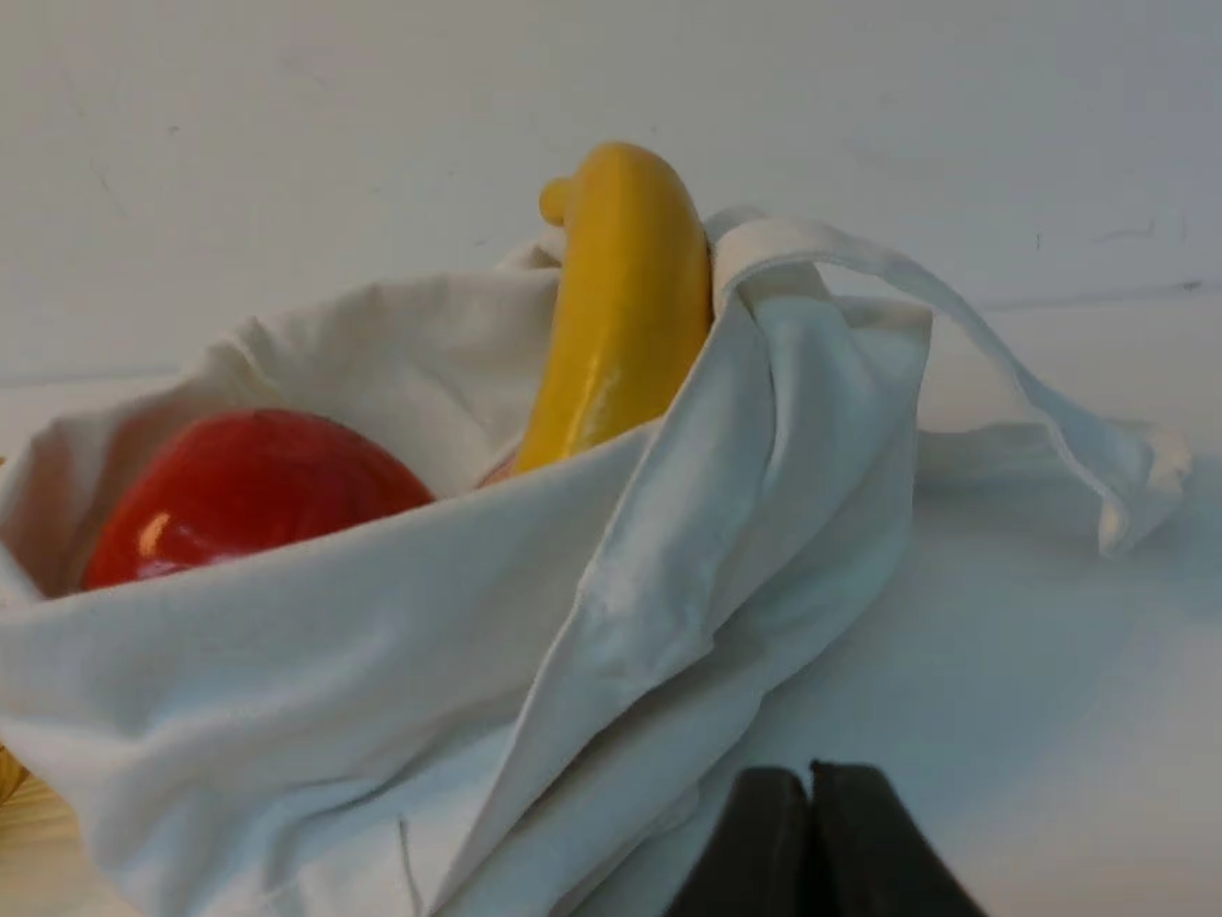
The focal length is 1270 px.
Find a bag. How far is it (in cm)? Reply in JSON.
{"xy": [368, 730], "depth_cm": 25.3}
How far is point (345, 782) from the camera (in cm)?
26.4
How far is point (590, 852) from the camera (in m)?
0.28
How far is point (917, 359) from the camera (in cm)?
34.3
